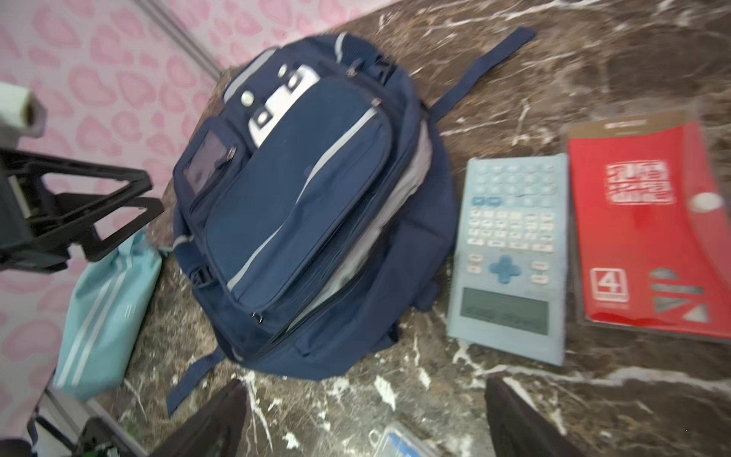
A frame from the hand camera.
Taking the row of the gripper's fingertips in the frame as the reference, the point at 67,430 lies below it.
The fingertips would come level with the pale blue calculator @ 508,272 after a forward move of 4.3 in.
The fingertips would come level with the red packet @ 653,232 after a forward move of 4.0 in.
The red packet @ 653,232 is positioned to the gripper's right.
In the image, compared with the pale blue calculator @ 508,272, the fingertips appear lower.
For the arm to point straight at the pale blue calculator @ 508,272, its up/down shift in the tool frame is 1.4 in down.
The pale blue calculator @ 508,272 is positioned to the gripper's right.
